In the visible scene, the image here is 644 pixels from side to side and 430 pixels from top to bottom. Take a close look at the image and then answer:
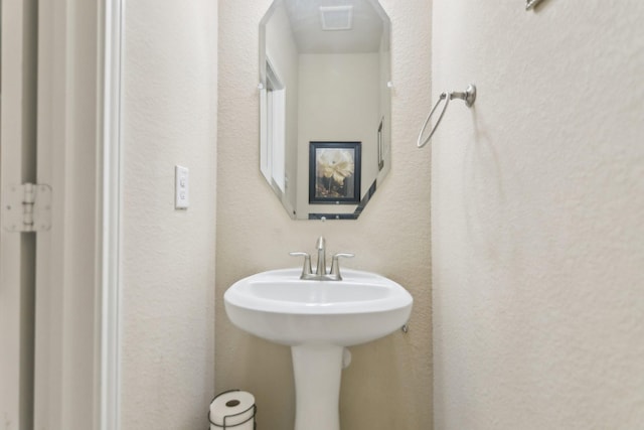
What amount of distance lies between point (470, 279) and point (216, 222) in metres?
0.88

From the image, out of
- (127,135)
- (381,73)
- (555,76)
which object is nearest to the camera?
(555,76)

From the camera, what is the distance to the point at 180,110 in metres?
0.88

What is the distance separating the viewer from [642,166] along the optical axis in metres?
0.33

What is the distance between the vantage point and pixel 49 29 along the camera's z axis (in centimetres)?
55

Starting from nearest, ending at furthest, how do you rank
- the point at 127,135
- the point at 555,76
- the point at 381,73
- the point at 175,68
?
the point at 555,76
the point at 127,135
the point at 175,68
the point at 381,73

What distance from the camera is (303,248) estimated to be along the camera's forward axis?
1.14 metres

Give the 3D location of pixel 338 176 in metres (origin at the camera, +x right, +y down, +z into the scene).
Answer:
(0.06, -0.15, 1.16)

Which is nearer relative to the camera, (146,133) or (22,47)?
(22,47)

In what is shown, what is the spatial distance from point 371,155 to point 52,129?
0.91 metres

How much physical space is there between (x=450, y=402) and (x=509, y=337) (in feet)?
1.54

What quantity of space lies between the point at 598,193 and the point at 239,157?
104 centimetres

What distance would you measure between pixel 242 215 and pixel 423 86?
0.84 m

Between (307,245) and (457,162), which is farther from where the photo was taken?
(307,245)

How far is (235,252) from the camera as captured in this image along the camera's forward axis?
3.76ft

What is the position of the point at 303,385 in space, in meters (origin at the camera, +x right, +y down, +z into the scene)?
(-0.06, 0.53, 0.93)

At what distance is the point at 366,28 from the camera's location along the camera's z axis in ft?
3.78

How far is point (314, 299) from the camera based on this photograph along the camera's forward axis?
1008mm

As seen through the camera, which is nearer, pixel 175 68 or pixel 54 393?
pixel 54 393

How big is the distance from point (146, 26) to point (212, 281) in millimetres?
808

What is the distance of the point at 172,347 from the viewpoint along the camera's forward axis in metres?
0.84

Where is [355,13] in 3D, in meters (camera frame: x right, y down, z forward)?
(0.13, -0.77, 1.15)

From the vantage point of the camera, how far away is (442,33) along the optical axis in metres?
1.01
